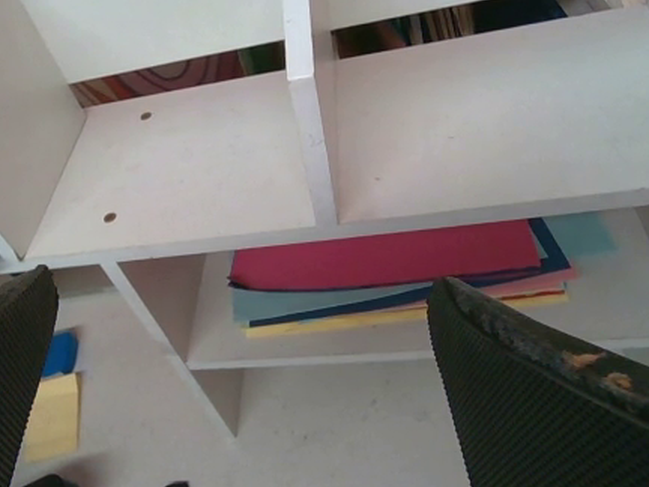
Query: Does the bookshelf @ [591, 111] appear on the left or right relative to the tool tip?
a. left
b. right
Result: b.
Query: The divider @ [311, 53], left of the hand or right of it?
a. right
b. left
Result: a.
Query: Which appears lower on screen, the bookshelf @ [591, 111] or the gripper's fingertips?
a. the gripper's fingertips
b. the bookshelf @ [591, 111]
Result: a.
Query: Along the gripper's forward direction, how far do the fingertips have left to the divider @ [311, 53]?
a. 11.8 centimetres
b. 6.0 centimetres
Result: a.
